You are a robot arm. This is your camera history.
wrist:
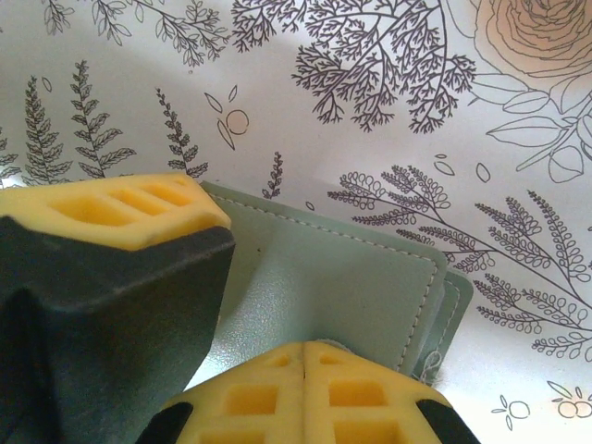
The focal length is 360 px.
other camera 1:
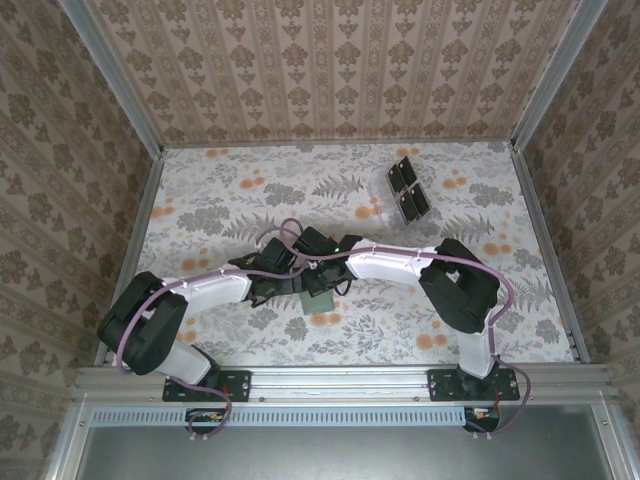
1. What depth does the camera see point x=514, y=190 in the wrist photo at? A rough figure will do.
The estimated depth of point x=514, y=190 in the wrist photo from the camera is 10 centimeters.
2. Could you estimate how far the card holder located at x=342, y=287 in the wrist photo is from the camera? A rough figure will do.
The estimated depth of the card holder located at x=342, y=287 in the wrist photo from the camera is 9 centimeters.
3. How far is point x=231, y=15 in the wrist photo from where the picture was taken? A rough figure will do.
The distance between the lens and point x=231, y=15 in the wrist photo is 11 centimeters.
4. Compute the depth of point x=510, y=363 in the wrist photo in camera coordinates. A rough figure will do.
The range from the camera to point x=510, y=363 in the wrist photo is 10 centimeters.
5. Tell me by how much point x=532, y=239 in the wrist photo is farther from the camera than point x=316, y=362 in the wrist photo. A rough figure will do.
Relative to point x=316, y=362 in the wrist photo, point x=532, y=239 in the wrist photo is further back by 2 centimeters.
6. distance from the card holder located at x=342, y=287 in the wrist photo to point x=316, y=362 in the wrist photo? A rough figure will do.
Straight-line distance, the card holder located at x=342, y=287 in the wrist photo to point x=316, y=362 in the wrist photo: 2 centimeters.
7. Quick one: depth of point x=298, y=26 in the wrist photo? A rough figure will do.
Point x=298, y=26 in the wrist photo appears at a camera distance of 10 centimeters.
